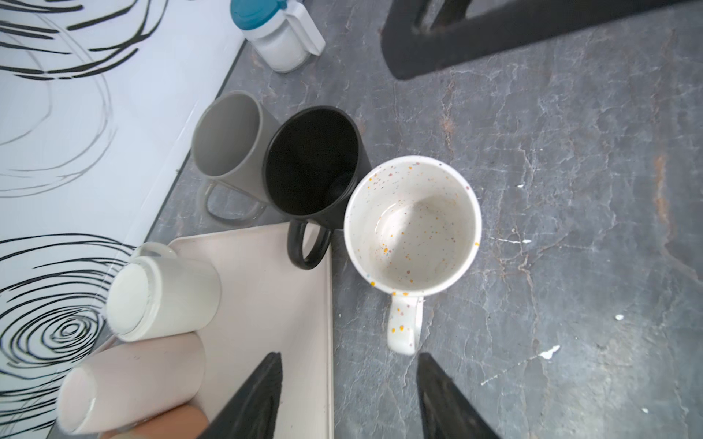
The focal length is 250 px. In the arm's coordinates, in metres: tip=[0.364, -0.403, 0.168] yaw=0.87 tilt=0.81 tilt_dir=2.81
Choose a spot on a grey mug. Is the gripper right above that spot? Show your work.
Grey mug: pixel (227, 136)
Where the gripper would land: (386, 338)
Gap right in the picture ≈ -0.149 m
Gap up in the picture ≈ 0.169 m
Picture right, in the arm's axes = (cos(yaw), sin(yaw)) = (cos(0.87), sin(0.87)) = (0.645, 0.764)
Picture up, in the arm's axes = (-sin(yaw), cos(yaw)) = (-0.764, 0.645)
Move = gap right × picture right + gap up × picture up = -0.149 × (0.645, 0.764) + 0.169 × (-0.764, 0.645) = (-0.225, -0.005) m
Target = tip + move = (0.364, -0.403) + (-0.225, -0.005) = (0.139, -0.408) m
Distance to move = √((-0.225)² + (-0.005)²) = 0.225 m
Lined up (within 0.02 m)? 0.225 ≥ 0.02, so no
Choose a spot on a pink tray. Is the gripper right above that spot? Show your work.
Pink tray: pixel (266, 273)
Where the gripper would land: (386, 338)
Gap right in the picture ≈ -0.165 m
Gap up in the picture ≈ 0.051 m
Picture right, in the arm's axes = (cos(yaw), sin(yaw)) = (cos(0.87), sin(0.87)) = (0.645, 0.764)
Picture up, in the arm's axes = (-sin(yaw), cos(yaw)) = (-0.764, 0.645)
Move = gap right × picture right + gap up × picture up = -0.165 × (0.645, 0.764) + 0.051 × (-0.764, 0.645) = (-0.145, -0.093) m
Target = tip + move = (0.364, -0.403) + (-0.145, -0.093) = (0.219, -0.496) m
Distance to move = √((-0.145)² + (-0.093)²) = 0.172 m
Lined up (within 0.02 m)? 0.172 ≥ 0.02, so no
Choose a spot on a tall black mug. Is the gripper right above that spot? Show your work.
Tall black mug: pixel (312, 160)
Where the gripper would land: (386, 338)
Gap right in the picture ≈ -0.075 m
Gap up in the picture ≈ 0.149 m
Picture right, in the arm's axes = (cos(yaw), sin(yaw)) = (cos(0.87), sin(0.87)) = (0.645, 0.764)
Picture up, in the arm's axes = (-sin(yaw), cos(yaw)) = (-0.764, 0.645)
Move = gap right × picture right + gap up × picture up = -0.075 × (0.645, 0.764) + 0.149 × (-0.764, 0.645) = (-0.162, 0.039) m
Target = tip + move = (0.364, -0.403) + (-0.162, 0.039) = (0.202, -0.364) m
Distance to move = √((-0.162)² + 0.039²) = 0.167 m
Lined up (within 0.02 m)? 0.167 ≥ 0.02, so no
